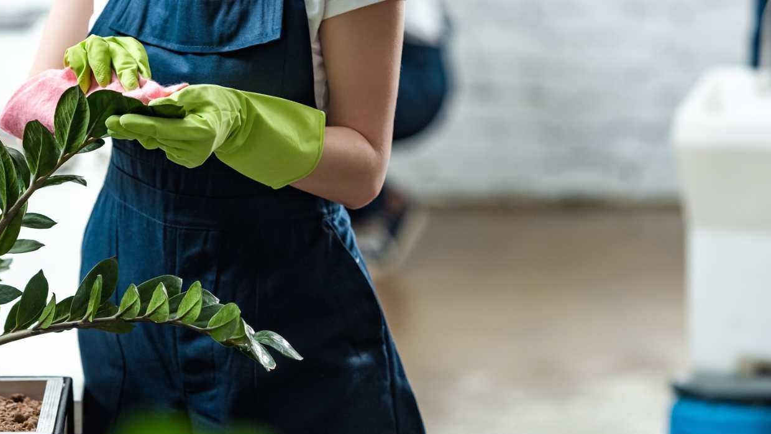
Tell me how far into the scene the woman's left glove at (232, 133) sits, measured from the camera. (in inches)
That's 76 in.
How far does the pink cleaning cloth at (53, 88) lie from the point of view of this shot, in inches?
That's 79 in.
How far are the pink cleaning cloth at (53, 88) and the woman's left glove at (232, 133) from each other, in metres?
The distance is about 0.24 m.
